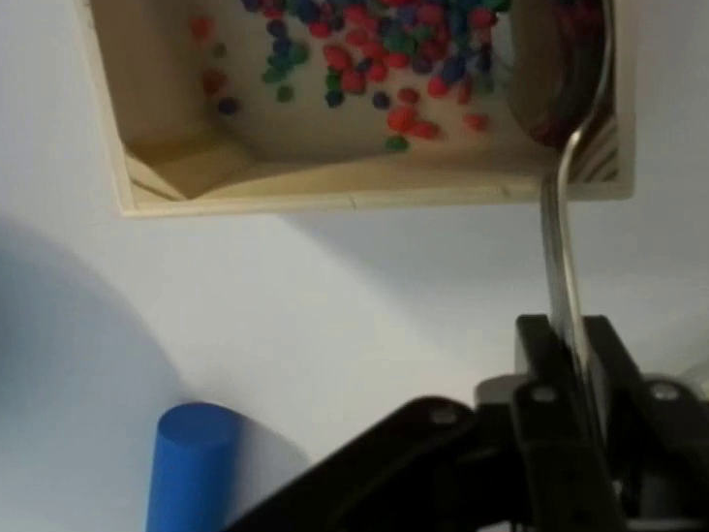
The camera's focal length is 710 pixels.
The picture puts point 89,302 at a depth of 11 in.
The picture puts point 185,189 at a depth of 8 in.
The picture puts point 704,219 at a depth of 9 in.
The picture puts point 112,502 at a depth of 12 in.
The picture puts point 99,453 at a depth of 12 in.
